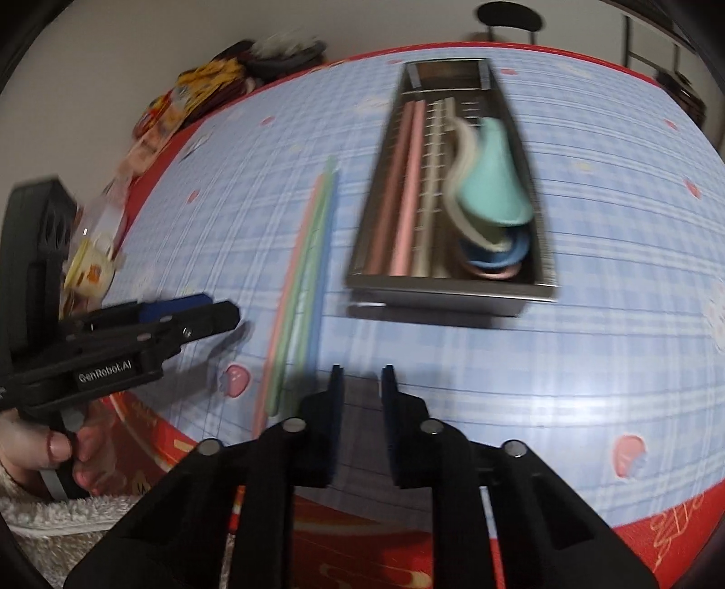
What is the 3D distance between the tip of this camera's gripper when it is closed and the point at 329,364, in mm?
36

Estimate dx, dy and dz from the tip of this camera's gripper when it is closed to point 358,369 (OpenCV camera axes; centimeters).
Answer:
(-0.2, 0.1, 2.4)

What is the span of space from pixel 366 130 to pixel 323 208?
0.111 meters

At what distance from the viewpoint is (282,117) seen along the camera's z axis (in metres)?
0.331

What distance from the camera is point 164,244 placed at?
29.9cm

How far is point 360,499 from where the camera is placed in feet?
0.400

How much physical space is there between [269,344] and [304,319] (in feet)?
0.101

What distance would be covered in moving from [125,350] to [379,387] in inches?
5.20

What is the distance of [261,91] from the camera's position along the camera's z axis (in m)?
0.451

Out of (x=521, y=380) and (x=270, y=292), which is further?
(x=270, y=292)

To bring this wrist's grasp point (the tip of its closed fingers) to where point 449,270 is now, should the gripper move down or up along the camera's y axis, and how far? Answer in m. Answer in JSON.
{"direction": "up", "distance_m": 0.054}

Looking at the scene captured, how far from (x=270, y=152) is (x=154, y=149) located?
25.12 inches

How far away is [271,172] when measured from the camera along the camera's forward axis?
26.7 cm

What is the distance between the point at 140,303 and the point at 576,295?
283mm

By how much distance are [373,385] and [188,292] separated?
0.668 feet

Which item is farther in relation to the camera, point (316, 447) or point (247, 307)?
point (247, 307)

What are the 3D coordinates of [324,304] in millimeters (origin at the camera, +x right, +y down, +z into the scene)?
(-24, 2, 177)

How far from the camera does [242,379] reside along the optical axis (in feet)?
0.576

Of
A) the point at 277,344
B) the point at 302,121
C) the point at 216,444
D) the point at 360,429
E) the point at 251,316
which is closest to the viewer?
the point at 216,444

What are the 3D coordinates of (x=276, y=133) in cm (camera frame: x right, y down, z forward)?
(-11.3, -22.4, 31.1)

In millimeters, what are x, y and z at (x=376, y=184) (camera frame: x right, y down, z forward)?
(9, -68, 151)

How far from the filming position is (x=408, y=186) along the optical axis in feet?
0.614

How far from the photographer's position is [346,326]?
0.166 m

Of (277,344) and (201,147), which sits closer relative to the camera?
(277,344)

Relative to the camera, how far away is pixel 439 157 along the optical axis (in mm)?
196

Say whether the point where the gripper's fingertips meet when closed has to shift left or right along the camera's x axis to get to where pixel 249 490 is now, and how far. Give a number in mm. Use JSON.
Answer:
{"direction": "left", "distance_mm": 27}

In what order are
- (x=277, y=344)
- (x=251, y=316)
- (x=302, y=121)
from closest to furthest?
1. (x=277, y=344)
2. (x=251, y=316)
3. (x=302, y=121)
